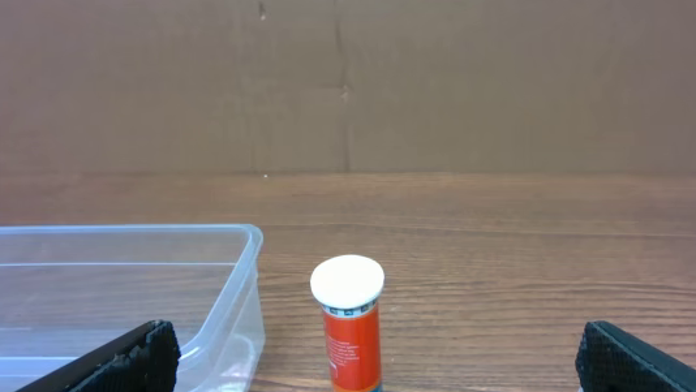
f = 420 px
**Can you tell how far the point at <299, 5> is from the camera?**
54.6 cm

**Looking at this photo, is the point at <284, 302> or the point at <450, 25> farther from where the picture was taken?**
The point at <450, 25>

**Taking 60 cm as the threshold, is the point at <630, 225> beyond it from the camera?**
No

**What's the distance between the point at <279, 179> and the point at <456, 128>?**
27.0 cm

